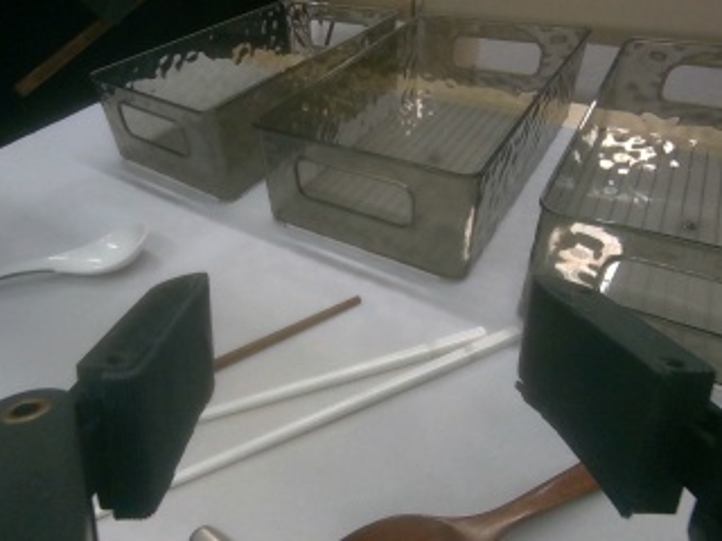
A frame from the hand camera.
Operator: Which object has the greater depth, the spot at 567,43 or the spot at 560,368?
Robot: the spot at 567,43
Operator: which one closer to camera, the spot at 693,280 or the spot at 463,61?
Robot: the spot at 693,280
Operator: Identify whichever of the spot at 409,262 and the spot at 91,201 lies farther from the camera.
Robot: the spot at 91,201
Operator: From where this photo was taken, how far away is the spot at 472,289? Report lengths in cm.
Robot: 30.6 cm
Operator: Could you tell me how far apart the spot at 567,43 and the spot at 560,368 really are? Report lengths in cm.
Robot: 42.3 cm
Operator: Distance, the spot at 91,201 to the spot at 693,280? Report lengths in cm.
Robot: 43.5 cm
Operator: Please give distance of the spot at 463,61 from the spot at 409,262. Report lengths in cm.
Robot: 26.0 cm
